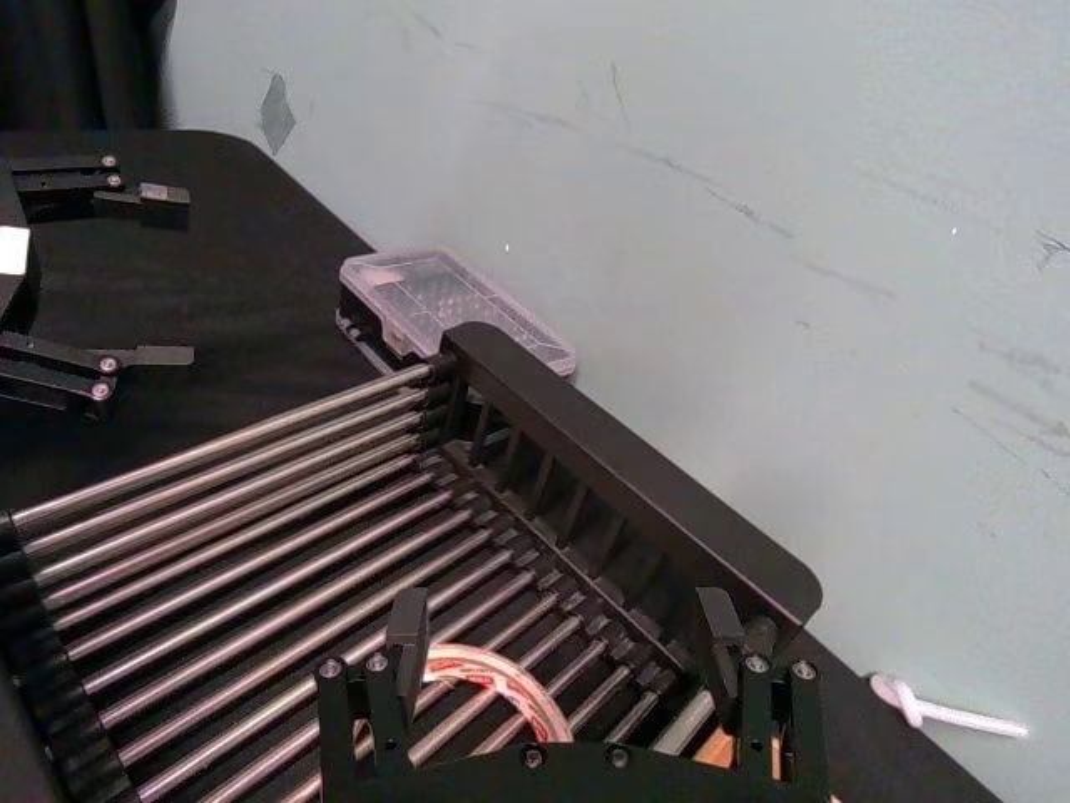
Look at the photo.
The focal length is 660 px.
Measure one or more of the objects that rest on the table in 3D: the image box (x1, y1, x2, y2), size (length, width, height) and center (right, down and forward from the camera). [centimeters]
white plastic hook: [869, 674, 1028, 739]; [5.8, 1.5, 3.2]; [19.6, 15.1, 31.3] cm

